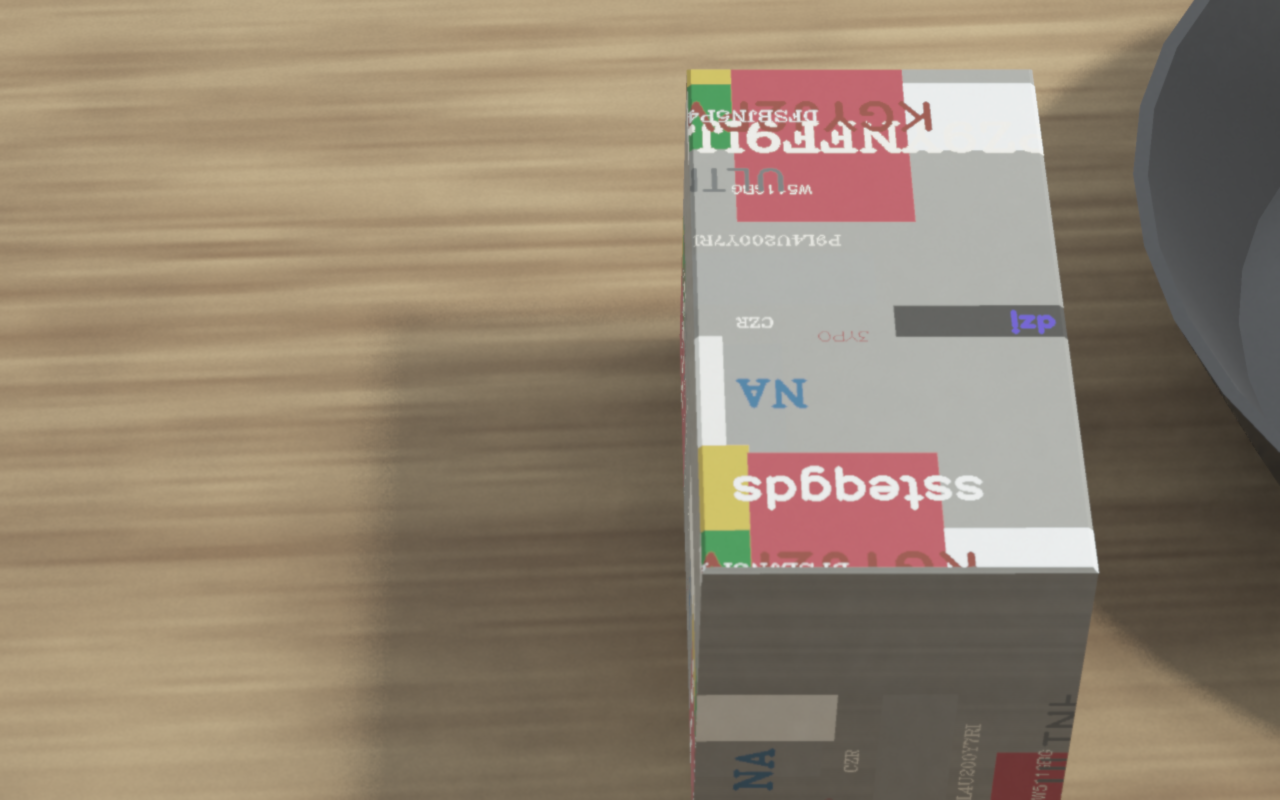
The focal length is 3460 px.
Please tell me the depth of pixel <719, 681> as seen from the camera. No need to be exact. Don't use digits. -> Twenty-four inches.
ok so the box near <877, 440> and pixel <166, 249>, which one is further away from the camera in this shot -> Pixel <166, 249>.
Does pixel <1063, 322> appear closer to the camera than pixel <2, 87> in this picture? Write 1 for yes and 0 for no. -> 1
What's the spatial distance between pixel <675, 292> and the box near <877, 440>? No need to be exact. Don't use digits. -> Six inches.
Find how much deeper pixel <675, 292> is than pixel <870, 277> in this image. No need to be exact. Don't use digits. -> Four inches.
